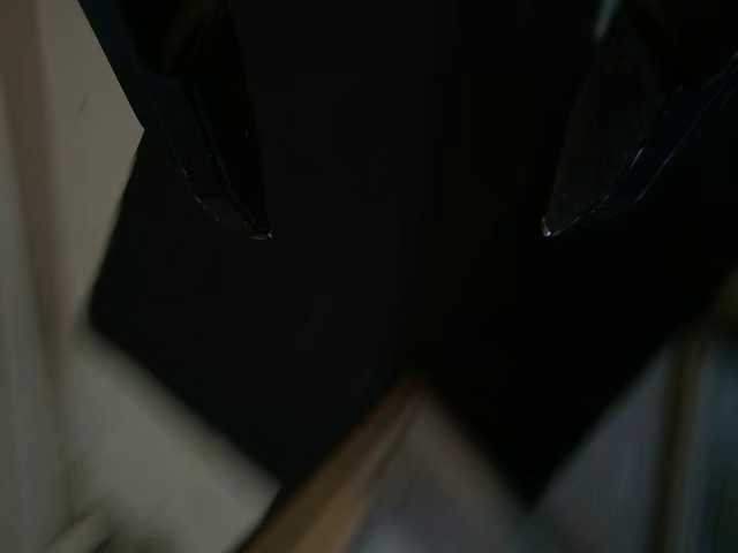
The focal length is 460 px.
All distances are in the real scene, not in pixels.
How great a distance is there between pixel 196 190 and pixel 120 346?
2.935ft

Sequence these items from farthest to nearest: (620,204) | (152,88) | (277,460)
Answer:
(277,460) → (620,204) → (152,88)

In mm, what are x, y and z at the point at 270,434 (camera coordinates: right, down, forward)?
(-164, 249, 763)

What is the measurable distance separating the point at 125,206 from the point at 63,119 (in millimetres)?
223

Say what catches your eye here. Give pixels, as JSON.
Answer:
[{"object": "black mat", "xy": [345, 345]}]

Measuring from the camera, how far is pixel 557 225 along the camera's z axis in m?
0.10

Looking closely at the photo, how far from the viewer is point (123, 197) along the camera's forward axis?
2.665ft

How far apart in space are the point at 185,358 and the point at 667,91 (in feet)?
2.76

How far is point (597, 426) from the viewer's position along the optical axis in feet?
1.87

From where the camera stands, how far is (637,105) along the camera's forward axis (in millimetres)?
71

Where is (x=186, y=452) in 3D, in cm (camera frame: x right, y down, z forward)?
(-32.9, 30.1, 82.3)

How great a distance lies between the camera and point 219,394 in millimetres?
788

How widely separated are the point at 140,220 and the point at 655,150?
868mm

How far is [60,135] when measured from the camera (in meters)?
0.86

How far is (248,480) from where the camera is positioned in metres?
0.79

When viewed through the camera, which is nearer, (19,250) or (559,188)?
(559,188)

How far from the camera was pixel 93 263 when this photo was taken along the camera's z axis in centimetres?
85.9
